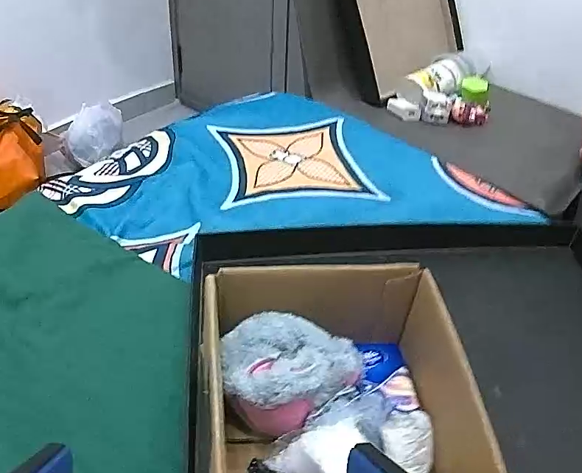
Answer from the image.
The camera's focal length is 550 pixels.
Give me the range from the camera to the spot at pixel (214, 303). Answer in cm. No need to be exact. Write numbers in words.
Thirty-five centimetres

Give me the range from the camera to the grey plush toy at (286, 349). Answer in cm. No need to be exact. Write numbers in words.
Thirty-seven centimetres

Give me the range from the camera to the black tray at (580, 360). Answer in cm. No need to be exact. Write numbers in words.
Forty-six centimetres

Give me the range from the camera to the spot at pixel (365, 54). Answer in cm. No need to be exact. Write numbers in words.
Ninety centimetres

